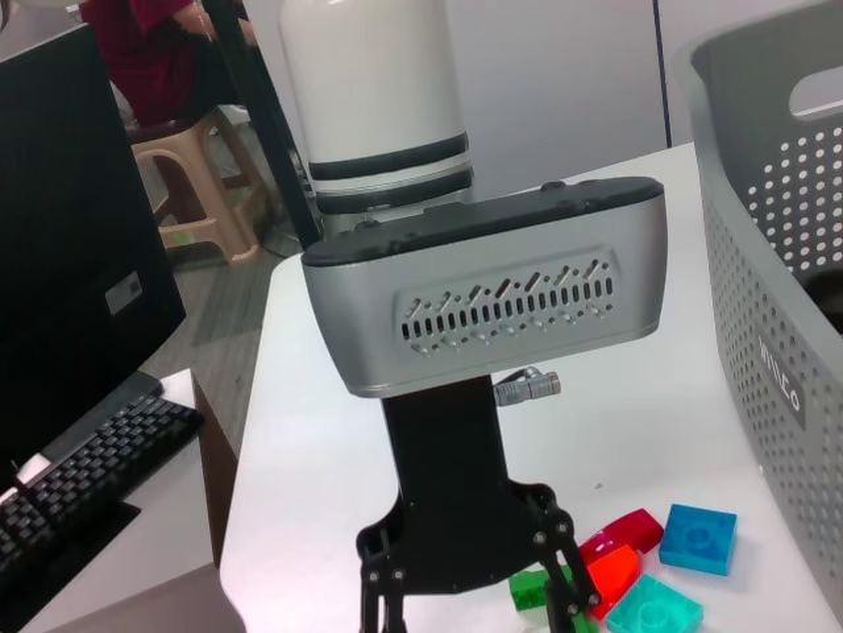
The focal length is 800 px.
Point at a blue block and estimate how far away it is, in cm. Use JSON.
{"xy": [700, 537], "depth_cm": 38.9}
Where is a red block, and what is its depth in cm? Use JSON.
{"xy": [627, 534], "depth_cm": 39.9}
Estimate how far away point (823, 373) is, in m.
0.28
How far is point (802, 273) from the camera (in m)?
0.50
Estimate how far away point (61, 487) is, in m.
0.87
